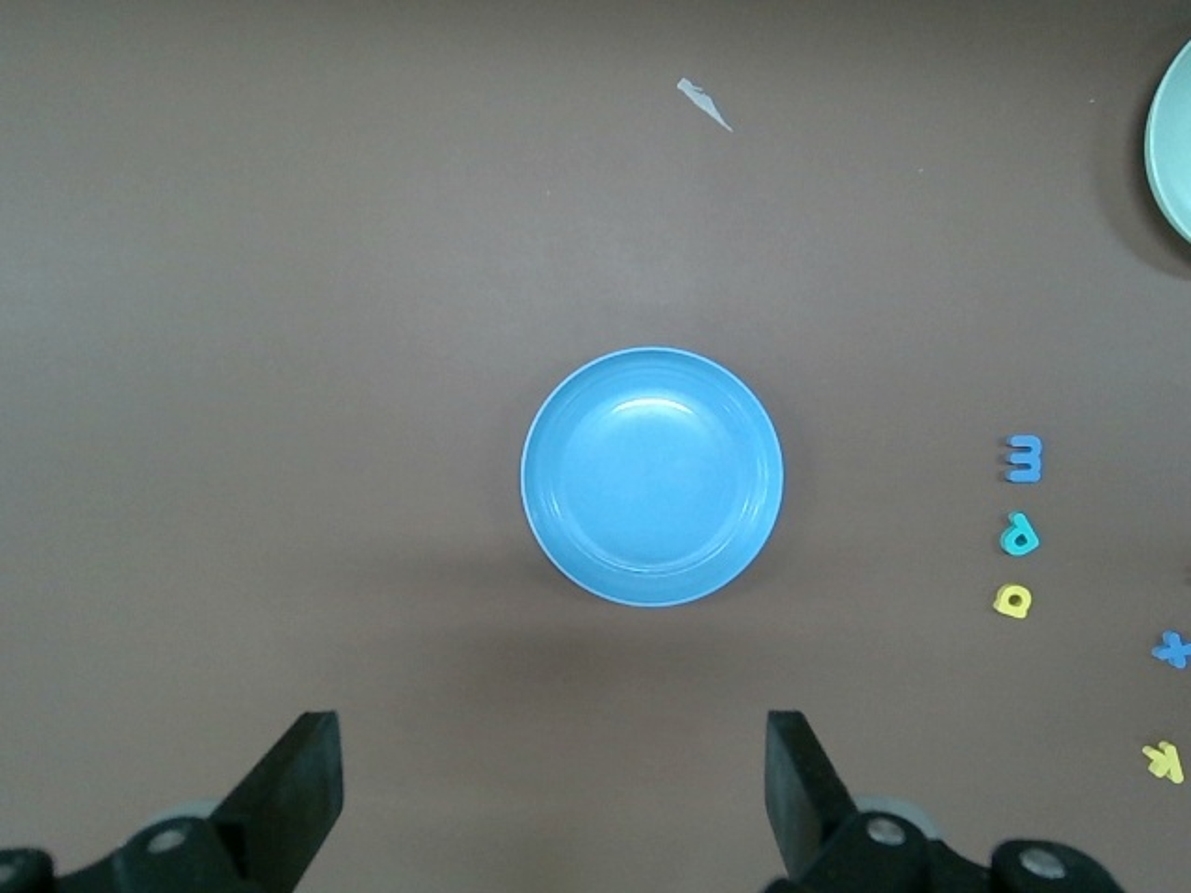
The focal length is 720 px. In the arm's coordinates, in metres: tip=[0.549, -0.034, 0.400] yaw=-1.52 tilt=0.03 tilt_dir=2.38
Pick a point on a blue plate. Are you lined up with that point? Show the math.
Blue plate: pixel (652, 460)
Where the gripper would land: (599, 479)
Offset right in the picture ≈ 0.041 m
Offset up in the picture ≈ 0.014 m
Picture right, in the arm's axes = (cos(yaw), sin(yaw)) = (cos(-1.52), sin(-1.52)) = (0.051, -0.999)
Picture up, in the arm's axes = (-sin(yaw), cos(yaw)) = (0.999, 0.051)
Move = offset right × picture right + offset up × picture up = 0.041 × (0.051, -0.999) + 0.014 × (0.999, 0.051) = (0.016, -0.040) m
New position = tip + move = (0.549, -0.034) + (0.016, -0.040) = (0.565, -0.074) m
Distance to move = √(0.016² + (-0.040)²) = 0.043 m
Lined up (within 0.02 m)? 0.043 ≥ 0.02, so no
